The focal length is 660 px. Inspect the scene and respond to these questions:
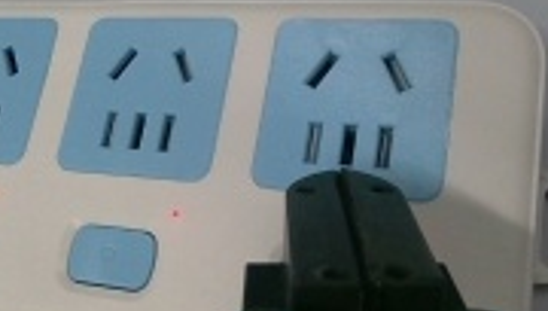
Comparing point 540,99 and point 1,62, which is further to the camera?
point 1,62

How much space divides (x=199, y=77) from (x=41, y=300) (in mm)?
52

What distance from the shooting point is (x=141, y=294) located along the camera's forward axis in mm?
119

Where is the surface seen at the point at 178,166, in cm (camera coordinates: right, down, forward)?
(-1.8, 0.2, 12.5)

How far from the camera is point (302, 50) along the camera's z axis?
0.126m

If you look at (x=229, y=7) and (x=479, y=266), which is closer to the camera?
(x=479, y=266)

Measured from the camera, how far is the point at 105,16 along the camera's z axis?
0.141m

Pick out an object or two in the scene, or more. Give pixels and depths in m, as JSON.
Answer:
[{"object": "power strip", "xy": [147, 135], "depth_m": 0.129}]

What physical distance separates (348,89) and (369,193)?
0.029m

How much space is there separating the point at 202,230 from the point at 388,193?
3.5cm

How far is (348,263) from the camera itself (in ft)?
0.248

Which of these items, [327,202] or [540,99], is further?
[540,99]

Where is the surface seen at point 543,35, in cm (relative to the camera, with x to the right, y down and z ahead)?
(5.8, -2.6, 14.3)

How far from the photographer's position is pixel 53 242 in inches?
5.03

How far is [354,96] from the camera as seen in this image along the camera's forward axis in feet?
0.394

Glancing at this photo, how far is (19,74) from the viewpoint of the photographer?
143 mm

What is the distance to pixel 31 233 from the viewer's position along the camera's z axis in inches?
5.11

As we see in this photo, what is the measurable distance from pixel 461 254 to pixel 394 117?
26 millimetres
